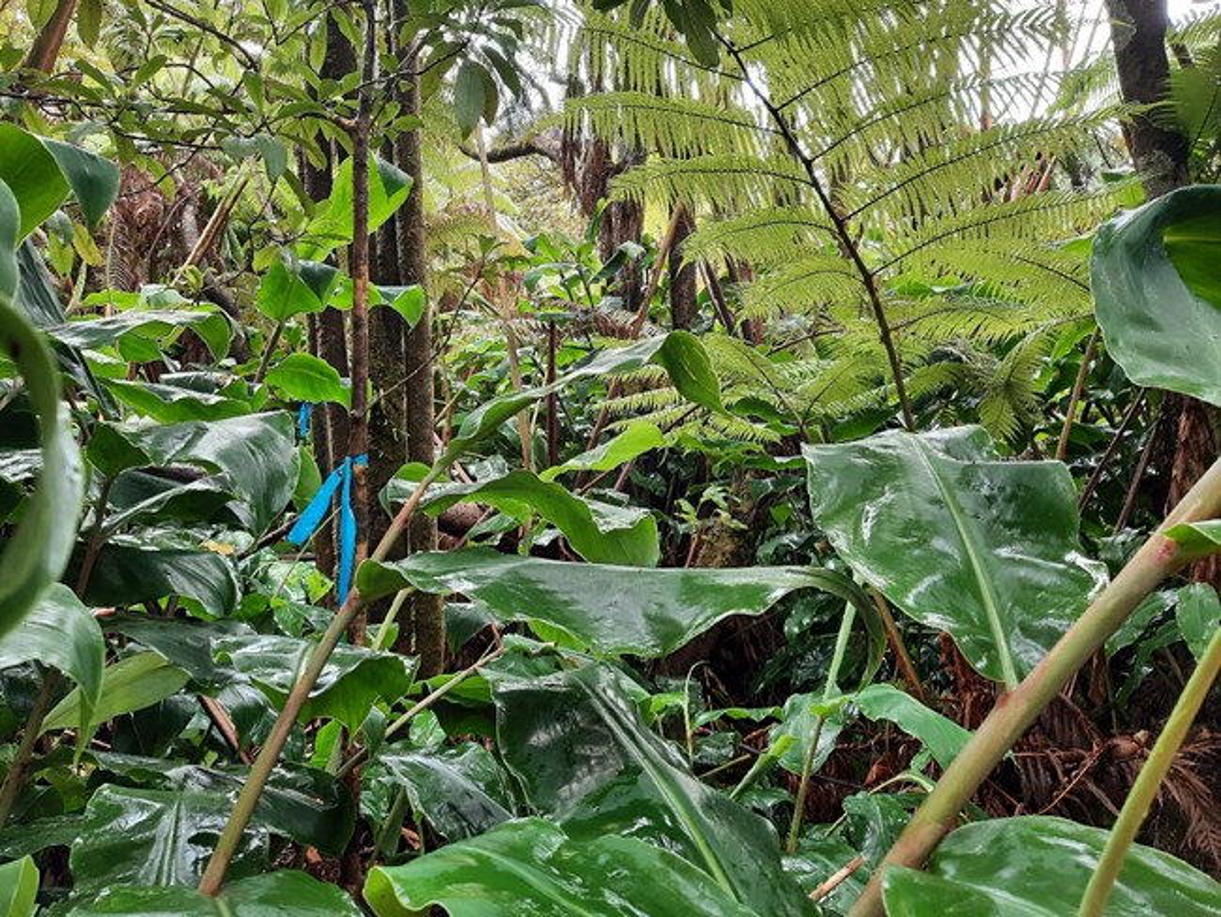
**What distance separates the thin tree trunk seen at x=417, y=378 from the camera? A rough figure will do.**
194 cm

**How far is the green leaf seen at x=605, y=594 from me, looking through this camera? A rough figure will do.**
98 cm

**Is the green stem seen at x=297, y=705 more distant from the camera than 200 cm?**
no

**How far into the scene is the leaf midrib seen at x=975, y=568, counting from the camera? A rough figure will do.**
104 cm

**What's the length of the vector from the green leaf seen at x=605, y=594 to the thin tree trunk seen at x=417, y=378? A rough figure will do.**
103 cm

